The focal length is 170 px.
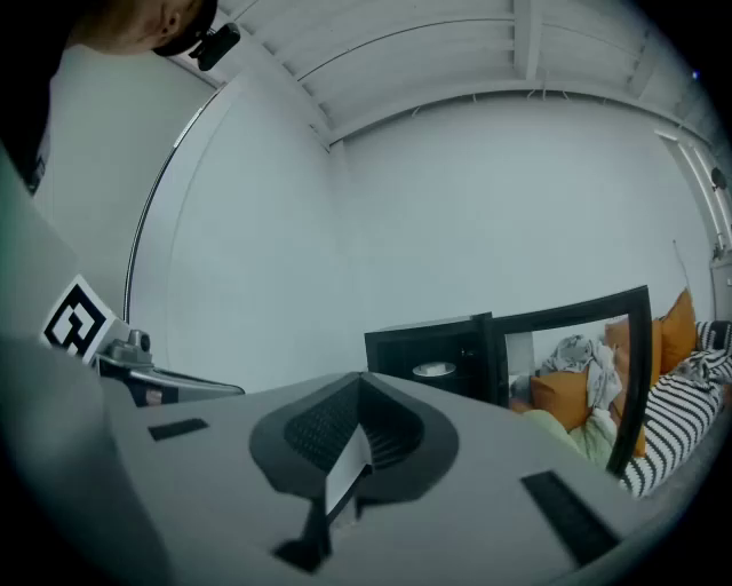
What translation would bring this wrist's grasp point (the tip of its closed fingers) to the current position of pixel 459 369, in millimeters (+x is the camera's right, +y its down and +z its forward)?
(314, 204, 394)

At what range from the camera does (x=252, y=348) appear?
0.528 meters

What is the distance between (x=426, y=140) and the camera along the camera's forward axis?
1026 millimetres

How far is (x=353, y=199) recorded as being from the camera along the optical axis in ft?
3.943

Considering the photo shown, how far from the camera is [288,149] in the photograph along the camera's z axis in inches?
34.87

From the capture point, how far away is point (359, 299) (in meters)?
1.075

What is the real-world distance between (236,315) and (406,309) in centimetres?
81.9

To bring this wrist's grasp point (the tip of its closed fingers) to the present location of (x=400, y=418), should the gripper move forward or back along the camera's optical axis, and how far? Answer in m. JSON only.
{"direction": "back", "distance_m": 0.041}

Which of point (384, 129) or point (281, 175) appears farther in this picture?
point (384, 129)

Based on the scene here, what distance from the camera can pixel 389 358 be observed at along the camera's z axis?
1.922 feet

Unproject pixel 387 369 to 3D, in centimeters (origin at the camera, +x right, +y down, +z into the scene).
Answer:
(7.2, 26.4, 55.3)

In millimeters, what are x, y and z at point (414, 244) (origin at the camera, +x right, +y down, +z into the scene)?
(290, -278, 991)

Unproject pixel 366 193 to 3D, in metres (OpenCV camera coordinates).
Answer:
(0.005, -0.707, 1.164)

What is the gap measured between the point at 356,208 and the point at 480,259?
0.885m

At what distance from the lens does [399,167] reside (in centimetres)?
108.8

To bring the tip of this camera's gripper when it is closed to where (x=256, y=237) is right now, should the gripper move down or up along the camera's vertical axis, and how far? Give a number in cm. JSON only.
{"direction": "up", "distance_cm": 27.6}

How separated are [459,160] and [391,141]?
584 millimetres

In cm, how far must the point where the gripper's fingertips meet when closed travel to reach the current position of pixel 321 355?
78.9

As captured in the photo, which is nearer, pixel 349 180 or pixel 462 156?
pixel 462 156

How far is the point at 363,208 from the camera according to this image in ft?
3.804

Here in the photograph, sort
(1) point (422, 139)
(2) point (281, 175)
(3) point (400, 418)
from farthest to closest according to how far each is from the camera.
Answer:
(1) point (422, 139) > (2) point (281, 175) > (3) point (400, 418)

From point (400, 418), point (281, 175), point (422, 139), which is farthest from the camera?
point (422, 139)

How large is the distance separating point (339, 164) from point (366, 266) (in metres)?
0.971

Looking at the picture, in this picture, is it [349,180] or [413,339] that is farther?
[349,180]

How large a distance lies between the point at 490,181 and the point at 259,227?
4.283 ft

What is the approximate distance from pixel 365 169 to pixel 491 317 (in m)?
1.349

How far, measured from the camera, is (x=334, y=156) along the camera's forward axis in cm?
131.0
